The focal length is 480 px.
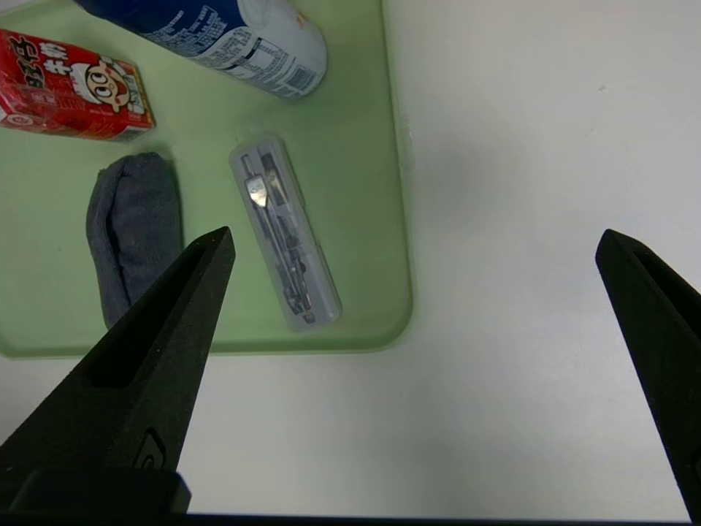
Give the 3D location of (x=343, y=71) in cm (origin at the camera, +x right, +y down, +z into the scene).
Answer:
(-0.4, -11.9, 29.5)

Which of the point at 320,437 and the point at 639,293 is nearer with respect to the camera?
the point at 639,293

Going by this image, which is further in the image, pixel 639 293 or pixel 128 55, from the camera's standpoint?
pixel 128 55

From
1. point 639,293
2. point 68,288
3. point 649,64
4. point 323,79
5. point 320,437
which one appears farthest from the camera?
point 68,288

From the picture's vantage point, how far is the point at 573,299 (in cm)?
26.5

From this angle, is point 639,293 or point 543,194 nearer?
point 639,293

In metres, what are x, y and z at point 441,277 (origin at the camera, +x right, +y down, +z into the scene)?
(0.056, 0.009, 0.290)

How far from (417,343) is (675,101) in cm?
19.6

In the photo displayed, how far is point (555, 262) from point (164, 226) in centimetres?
24.9

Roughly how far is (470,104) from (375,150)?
62 mm

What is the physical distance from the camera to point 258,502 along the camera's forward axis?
1.161 feet

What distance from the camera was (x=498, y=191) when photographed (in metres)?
0.273

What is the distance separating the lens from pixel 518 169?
268mm

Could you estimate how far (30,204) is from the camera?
1.294 ft

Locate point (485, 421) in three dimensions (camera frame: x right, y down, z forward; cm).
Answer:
(8.4, 9.8, 29.0)

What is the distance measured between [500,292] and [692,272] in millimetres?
101

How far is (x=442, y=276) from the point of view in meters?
0.289

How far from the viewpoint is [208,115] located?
330 millimetres

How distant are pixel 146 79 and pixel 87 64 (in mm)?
43

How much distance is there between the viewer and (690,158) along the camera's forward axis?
239 mm

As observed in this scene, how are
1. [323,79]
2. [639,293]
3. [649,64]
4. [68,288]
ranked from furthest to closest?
[68,288], [323,79], [649,64], [639,293]

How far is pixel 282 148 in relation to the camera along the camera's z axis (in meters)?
0.308

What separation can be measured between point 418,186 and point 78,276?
0.924 ft
